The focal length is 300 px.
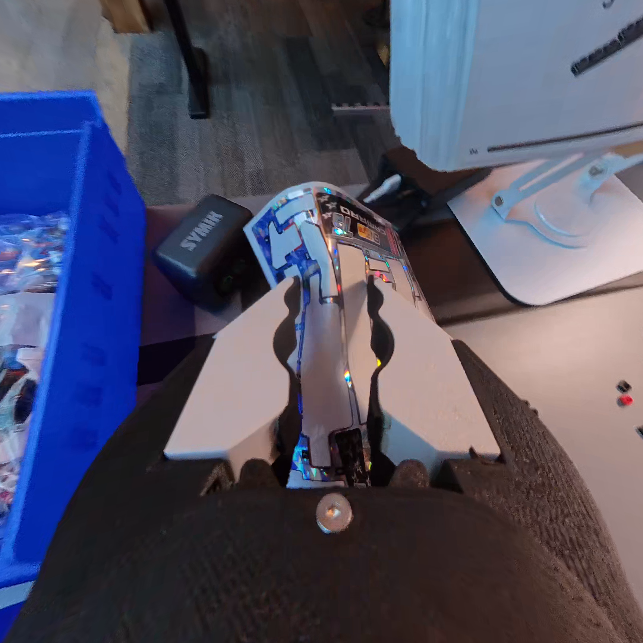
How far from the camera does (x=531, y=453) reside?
0.205ft

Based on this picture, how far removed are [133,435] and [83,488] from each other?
1.1 centimetres

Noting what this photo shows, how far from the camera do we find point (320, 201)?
0.493 feet

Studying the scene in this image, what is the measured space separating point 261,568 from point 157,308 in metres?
0.26

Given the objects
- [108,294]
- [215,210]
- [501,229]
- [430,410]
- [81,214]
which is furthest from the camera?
[501,229]

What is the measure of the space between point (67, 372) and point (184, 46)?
5.815 ft

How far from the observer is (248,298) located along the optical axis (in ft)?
0.89

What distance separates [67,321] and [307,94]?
1786mm

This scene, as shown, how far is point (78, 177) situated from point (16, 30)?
99.12 inches

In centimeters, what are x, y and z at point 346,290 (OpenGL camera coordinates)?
(1.2, 1.5, -14.1)

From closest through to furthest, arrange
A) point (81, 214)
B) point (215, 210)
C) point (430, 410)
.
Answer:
point (430, 410) < point (81, 214) < point (215, 210)

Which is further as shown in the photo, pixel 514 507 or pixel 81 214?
pixel 81 214

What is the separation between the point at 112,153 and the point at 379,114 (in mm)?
1607

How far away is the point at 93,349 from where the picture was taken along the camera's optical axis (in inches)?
7.11

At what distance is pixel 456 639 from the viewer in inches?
1.56

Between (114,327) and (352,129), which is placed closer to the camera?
(114,327)

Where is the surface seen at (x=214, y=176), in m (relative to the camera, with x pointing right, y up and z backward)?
(-0.444, 0.612, -1.251)

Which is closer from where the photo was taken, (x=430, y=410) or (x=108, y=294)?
(x=430, y=410)

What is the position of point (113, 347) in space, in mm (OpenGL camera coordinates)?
(-137, -16, -207)

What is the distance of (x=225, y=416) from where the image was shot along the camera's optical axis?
73 millimetres

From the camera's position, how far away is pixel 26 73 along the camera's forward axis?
146.5 centimetres

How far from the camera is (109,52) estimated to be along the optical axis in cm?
155.8

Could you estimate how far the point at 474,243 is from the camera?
11.69 inches
